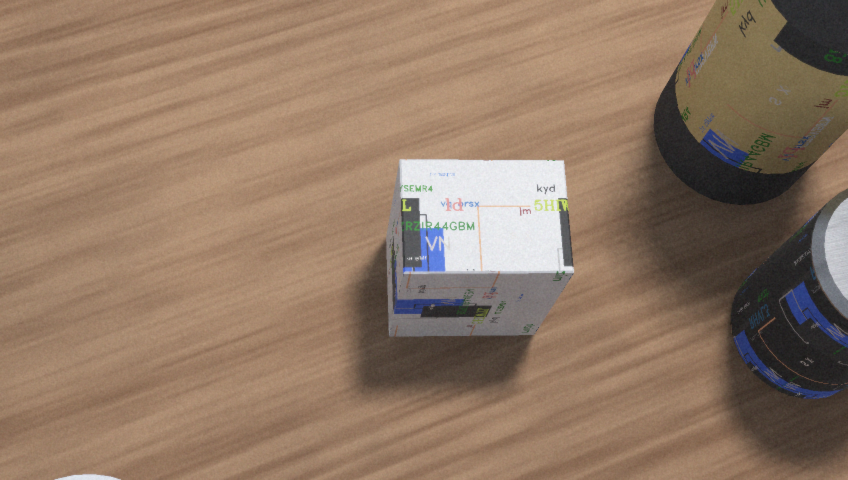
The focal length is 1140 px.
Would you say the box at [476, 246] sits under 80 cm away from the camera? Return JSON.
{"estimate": true}
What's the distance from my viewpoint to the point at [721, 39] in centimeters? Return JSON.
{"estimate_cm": 52.4}
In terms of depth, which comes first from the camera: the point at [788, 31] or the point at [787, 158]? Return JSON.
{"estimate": "point at [788, 31]"}
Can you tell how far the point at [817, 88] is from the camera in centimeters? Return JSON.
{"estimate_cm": 49.6}
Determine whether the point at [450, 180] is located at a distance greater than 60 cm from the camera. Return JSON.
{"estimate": false}
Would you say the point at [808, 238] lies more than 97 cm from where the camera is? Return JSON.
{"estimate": false}
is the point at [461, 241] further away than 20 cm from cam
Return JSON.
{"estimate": true}
